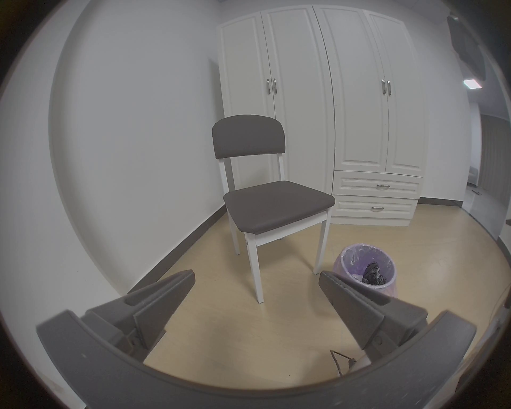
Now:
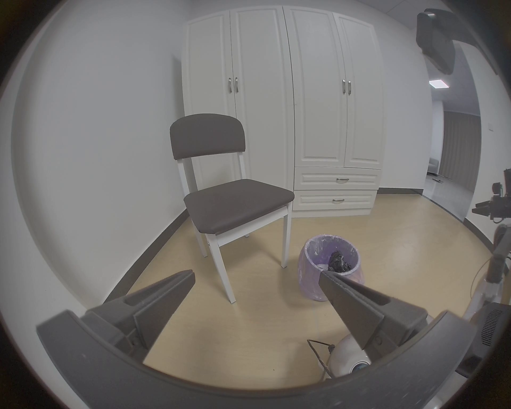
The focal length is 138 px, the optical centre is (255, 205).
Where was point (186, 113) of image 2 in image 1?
[226, 113]
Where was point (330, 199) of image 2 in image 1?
[369, 206]
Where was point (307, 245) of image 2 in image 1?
[343, 254]
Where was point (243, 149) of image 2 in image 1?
[283, 151]
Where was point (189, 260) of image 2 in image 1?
[221, 256]
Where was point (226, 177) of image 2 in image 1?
[264, 178]
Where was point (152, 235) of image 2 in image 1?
[189, 228]
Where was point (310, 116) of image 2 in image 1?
[351, 118]
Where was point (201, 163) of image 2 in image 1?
[240, 163]
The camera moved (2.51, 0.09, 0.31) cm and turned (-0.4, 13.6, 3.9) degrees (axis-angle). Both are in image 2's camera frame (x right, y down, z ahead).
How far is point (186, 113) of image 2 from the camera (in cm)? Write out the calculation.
Same point in image 1: (226, 113)
Lens distortion: too large to triangulate
Depth ≈ 84.5 cm
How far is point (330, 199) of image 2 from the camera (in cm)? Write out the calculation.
Same point in image 1: (369, 206)
Lens distortion: too large to triangulate
Depth ≈ 106.4 cm
